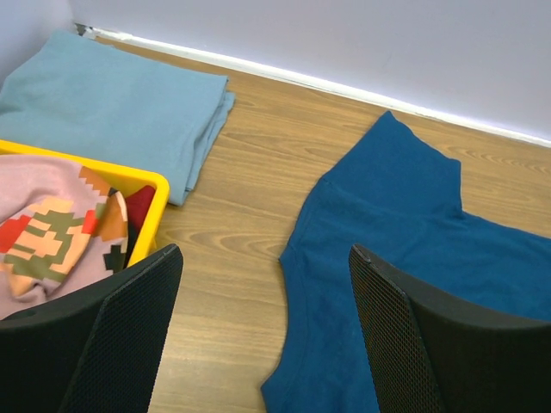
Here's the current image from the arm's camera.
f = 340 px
Q1. What forward advance puts the fingertips level with the blue t-shirt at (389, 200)?
A1. approx. 9.4 inches

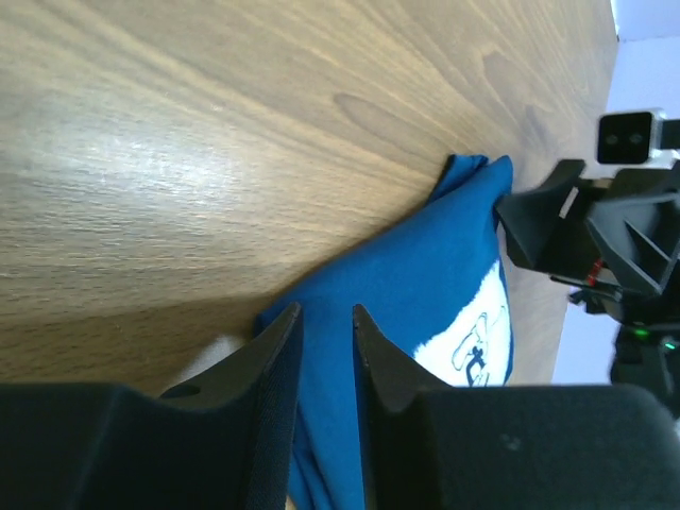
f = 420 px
Q2. What forward advance puts the fingertips level with the blue t-shirt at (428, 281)?
A2. approx. 1.9 inches

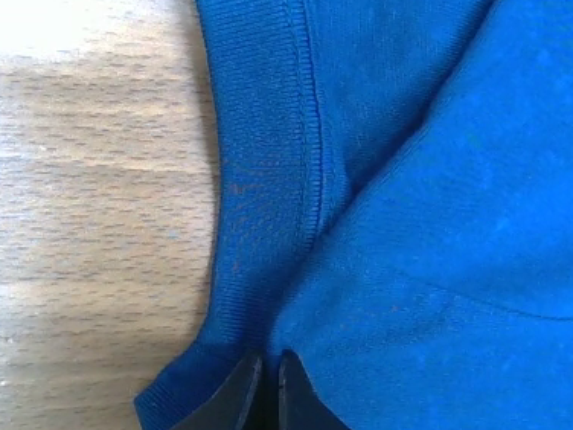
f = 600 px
Q3. What forward advance puts the fingertips level with the blue t-shirt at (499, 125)?
A3. approx. 1.7 inches

